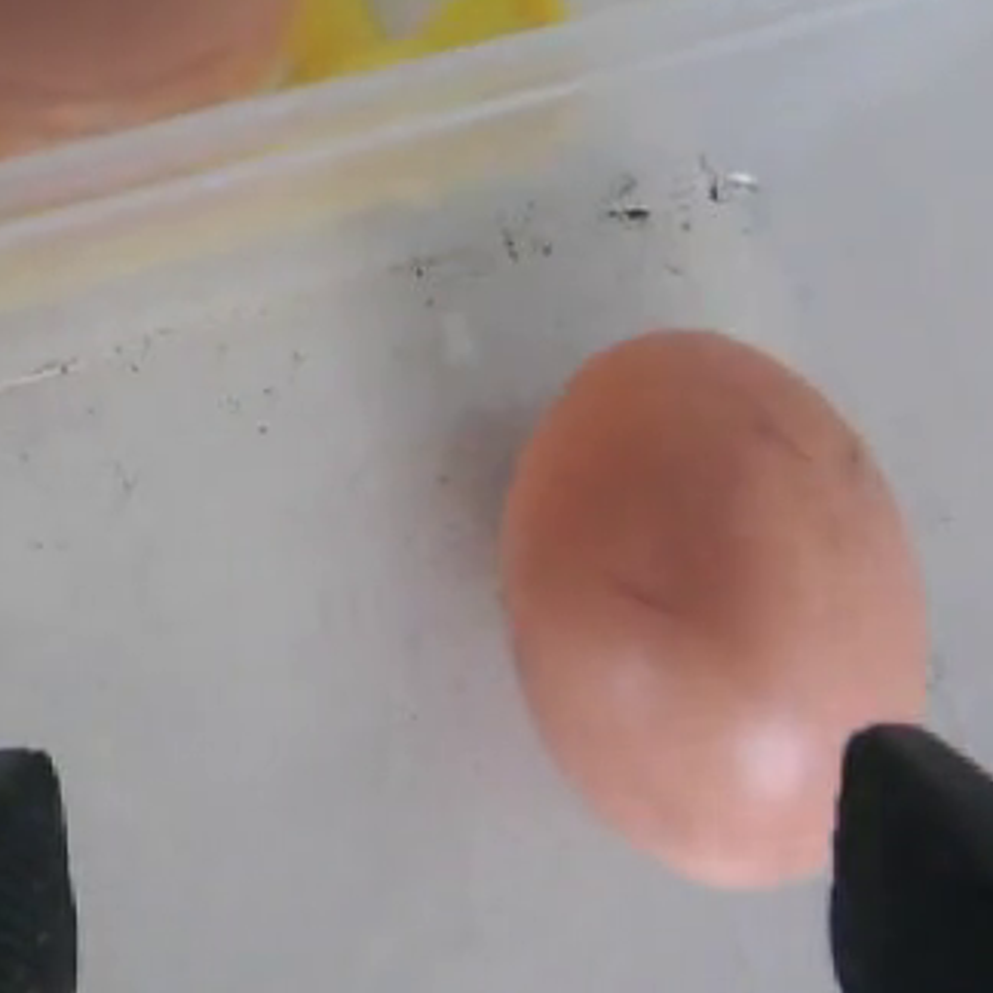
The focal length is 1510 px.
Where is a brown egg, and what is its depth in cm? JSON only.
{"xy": [712, 580], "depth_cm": 14.5}
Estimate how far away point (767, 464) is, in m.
0.144
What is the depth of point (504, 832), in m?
0.179
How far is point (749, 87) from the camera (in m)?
0.203
